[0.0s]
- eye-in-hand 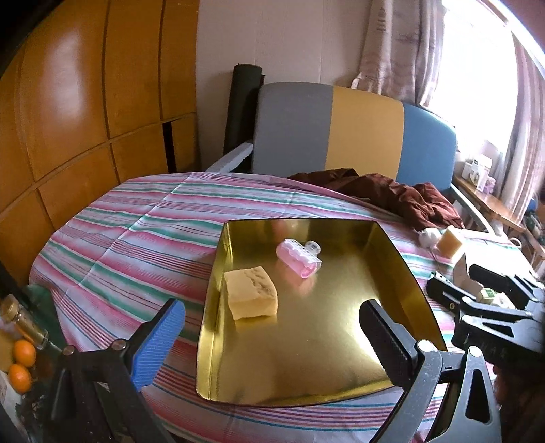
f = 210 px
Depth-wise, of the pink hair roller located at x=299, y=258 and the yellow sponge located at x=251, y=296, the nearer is the yellow sponge.
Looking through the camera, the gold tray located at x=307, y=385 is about 190 millimetres away.
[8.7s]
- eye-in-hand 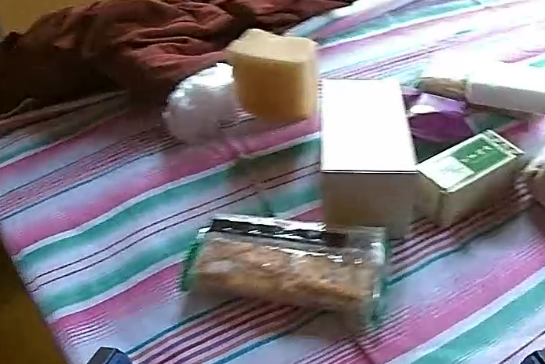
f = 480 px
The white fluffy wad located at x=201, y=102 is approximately 57 millimetres in width.
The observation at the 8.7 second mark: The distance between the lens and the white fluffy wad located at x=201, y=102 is 333 millimetres.
